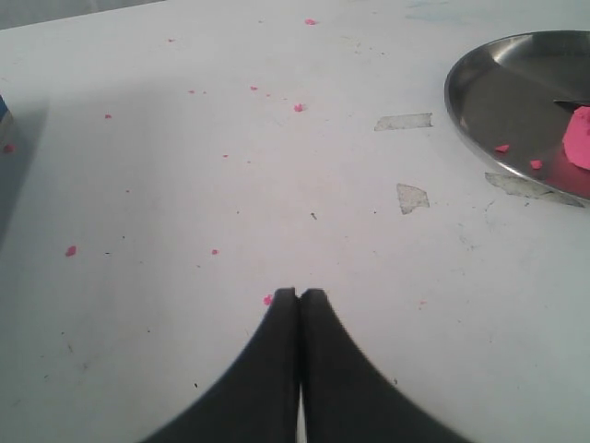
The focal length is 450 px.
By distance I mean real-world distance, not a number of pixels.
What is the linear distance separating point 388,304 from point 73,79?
40.3 cm

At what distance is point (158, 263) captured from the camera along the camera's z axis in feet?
0.952

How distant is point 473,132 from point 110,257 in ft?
0.950

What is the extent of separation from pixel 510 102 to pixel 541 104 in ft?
0.082

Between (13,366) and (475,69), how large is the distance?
1.407 feet

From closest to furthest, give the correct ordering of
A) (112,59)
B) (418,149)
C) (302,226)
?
(302,226) < (418,149) < (112,59)

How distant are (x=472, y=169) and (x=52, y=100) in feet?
1.290

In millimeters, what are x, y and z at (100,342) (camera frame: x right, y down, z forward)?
(-106, 78, 251)

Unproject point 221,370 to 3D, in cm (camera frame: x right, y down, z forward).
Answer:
(-3.7, 8.8, 23.5)

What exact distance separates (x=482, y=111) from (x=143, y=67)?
34.3 cm

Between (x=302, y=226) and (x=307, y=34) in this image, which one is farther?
(x=307, y=34)

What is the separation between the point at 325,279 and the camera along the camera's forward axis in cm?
27.5

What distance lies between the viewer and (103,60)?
0.506 metres

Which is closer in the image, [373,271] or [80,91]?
[373,271]

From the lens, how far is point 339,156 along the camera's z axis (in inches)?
14.25

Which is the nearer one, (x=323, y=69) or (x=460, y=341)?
(x=460, y=341)

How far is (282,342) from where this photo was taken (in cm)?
8.8

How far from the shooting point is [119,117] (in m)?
0.420

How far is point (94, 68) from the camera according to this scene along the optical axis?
49.3cm

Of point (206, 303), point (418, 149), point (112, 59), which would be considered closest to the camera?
point (206, 303)

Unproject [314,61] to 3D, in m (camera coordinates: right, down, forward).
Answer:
(0.023, -0.146, 0.478)

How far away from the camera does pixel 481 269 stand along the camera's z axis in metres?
0.275

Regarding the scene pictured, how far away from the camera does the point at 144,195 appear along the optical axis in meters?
0.339
